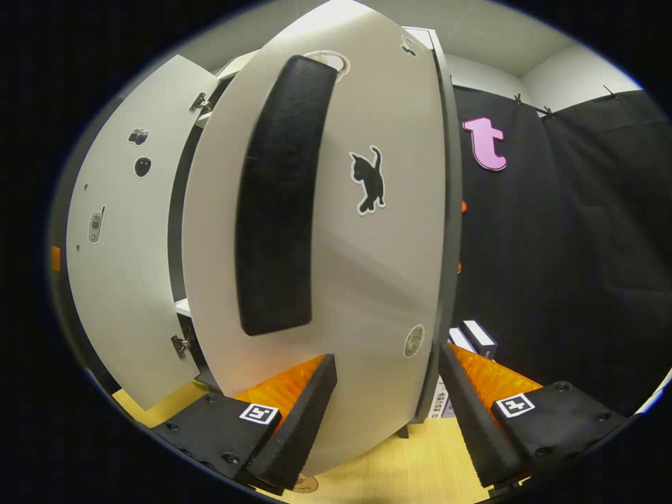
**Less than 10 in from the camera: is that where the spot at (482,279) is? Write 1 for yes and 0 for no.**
0

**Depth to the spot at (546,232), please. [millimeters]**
587 mm.

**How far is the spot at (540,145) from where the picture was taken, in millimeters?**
557 mm.

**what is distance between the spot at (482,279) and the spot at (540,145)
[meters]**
0.757 m.

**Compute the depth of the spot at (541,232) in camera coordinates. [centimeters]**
59.4 cm.

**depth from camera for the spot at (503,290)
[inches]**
25.7 in.

